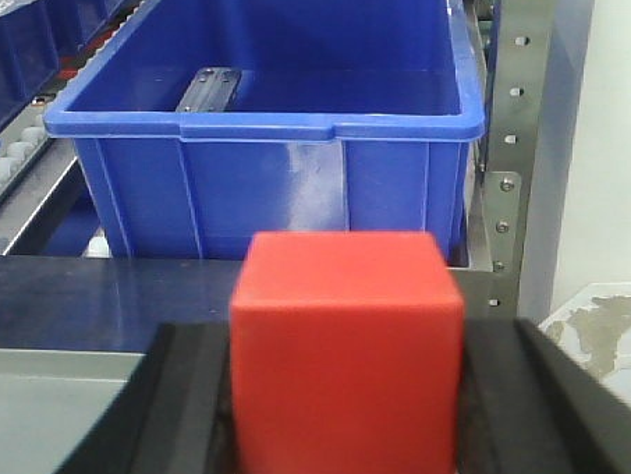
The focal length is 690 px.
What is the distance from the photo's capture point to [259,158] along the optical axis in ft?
1.774

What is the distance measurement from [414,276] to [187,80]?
2.528 feet

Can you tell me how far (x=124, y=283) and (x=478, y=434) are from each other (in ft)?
1.693

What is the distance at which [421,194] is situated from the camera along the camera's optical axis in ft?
1.795

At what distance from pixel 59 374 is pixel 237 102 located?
0.488m

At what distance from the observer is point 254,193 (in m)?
0.566

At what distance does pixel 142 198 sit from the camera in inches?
22.93

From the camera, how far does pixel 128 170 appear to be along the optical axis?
0.564 m

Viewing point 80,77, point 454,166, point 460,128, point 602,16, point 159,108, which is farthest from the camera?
point 159,108

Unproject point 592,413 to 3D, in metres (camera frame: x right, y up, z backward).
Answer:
(0.033, -0.021, -0.083)

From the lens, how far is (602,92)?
2.302 ft

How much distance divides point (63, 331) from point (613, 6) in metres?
0.575

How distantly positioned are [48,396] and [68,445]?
4.7cm

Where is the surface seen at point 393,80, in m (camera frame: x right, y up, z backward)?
(0.104, 0.209, -0.908)

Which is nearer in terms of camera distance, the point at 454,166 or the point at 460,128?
the point at 460,128

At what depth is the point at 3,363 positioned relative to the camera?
481 millimetres

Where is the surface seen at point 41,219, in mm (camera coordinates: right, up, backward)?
(-268, 18, -694)

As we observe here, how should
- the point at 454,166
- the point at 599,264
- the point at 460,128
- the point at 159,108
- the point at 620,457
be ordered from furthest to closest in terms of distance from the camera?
the point at 599,264 > the point at 159,108 > the point at 454,166 > the point at 460,128 > the point at 620,457

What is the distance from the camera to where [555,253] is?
2.637ft

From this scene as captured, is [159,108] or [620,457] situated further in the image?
[159,108]

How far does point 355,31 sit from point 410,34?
72 millimetres

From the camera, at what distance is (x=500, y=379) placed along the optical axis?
0.095m

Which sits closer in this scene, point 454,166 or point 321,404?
point 321,404
